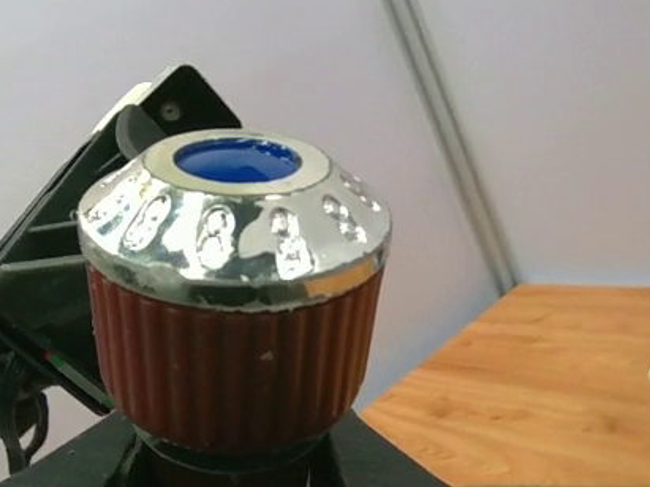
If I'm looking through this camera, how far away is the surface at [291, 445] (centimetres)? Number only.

8.1

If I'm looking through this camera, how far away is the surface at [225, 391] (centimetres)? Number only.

7.3

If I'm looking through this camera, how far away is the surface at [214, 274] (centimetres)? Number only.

6.8

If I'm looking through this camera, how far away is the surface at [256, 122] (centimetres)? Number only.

79.5

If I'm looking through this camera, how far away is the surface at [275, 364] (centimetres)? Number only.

7.2

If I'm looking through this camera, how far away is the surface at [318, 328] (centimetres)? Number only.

7.3

